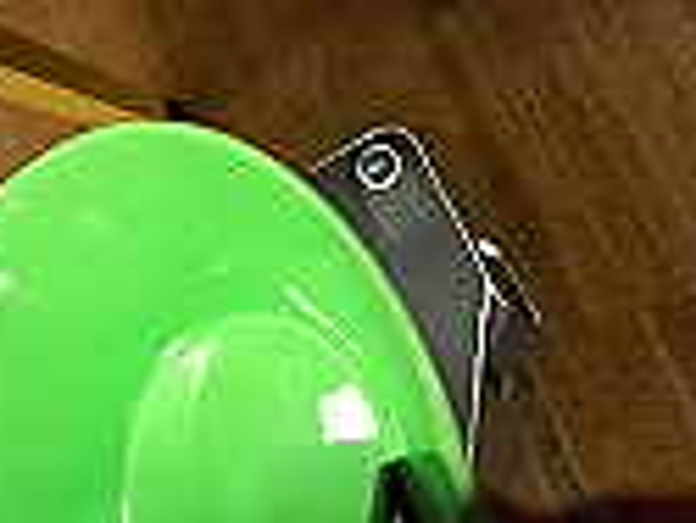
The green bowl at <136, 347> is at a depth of 196 mm.
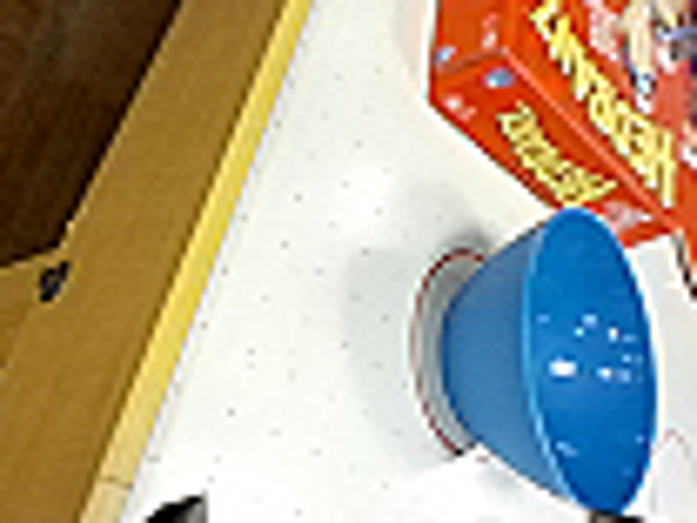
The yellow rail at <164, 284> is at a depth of 214 mm.
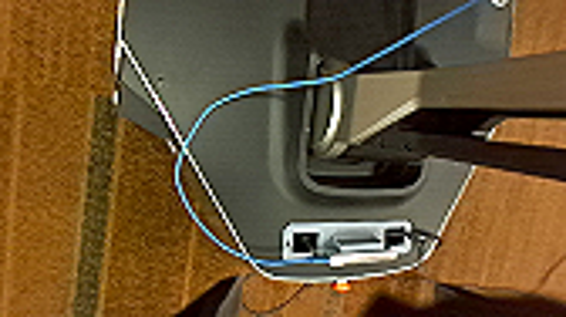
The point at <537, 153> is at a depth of 187 mm.
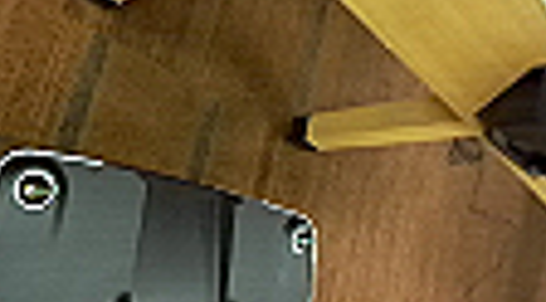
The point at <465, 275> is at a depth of 1954 mm.
